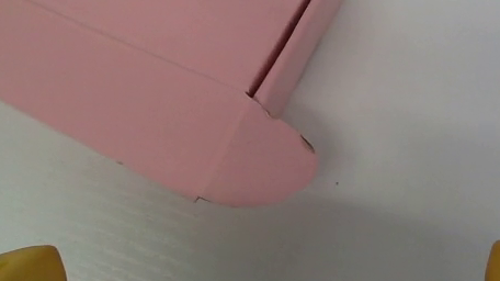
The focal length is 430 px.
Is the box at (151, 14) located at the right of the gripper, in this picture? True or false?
false

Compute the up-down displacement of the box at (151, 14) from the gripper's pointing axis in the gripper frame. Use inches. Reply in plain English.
Looks like 1.3 in up.

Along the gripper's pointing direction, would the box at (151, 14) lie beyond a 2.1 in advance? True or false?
true

